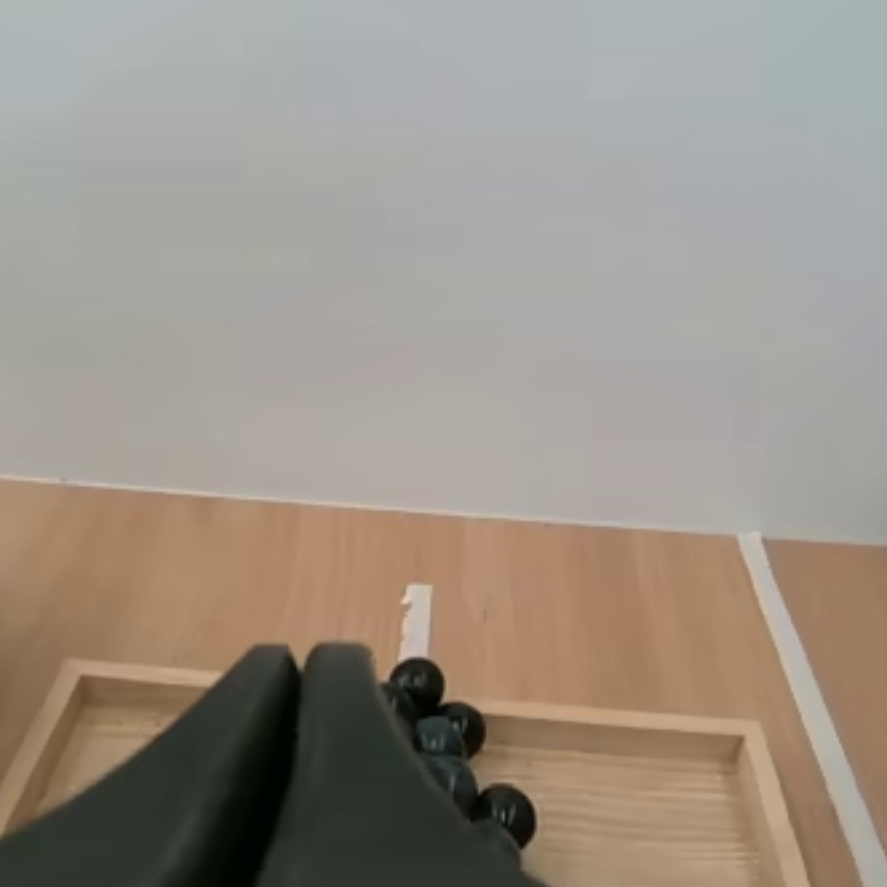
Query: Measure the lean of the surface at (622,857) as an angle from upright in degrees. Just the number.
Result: 89
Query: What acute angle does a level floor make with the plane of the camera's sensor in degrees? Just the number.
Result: 59
